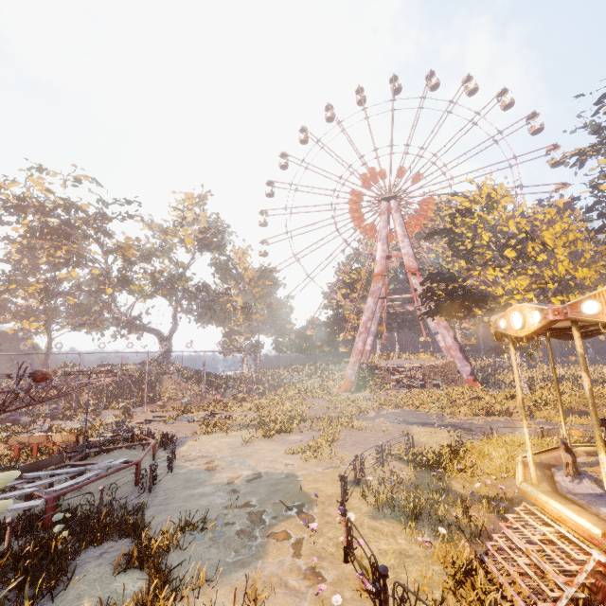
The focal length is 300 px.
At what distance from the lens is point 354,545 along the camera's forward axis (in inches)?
275

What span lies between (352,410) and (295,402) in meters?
5.11

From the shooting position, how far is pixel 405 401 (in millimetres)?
30125

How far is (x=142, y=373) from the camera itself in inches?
1550

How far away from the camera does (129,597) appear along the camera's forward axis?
5695 millimetres

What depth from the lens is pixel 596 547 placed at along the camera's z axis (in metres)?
4.98

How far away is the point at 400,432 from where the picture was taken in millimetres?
17250

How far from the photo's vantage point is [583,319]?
194 inches

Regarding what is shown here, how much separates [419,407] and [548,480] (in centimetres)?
2260

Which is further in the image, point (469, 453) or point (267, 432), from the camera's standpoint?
point (267, 432)

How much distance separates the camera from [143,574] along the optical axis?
633cm

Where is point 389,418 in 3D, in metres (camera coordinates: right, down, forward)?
(6.82, 9.13, 23.86)

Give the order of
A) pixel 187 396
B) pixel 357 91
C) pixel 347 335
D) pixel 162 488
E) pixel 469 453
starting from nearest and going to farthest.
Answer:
pixel 162 488
pixel 469 453
pixel 187 396
pixel 347 335
pixel 357 91

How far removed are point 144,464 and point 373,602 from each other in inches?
478

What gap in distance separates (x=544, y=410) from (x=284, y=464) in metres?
21.1

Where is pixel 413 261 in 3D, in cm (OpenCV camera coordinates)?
(1456, -544, 4000)

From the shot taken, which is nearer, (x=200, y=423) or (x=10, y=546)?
(x=10, y=546)

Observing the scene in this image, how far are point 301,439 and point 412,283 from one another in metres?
29.6

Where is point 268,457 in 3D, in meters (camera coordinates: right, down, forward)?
(-1.55, 6.93, 13.57)

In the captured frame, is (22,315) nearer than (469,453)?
No

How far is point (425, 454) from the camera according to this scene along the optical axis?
12227 mm

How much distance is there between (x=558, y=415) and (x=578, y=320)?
23287 millimetres

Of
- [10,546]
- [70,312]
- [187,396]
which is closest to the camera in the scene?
[10,546]
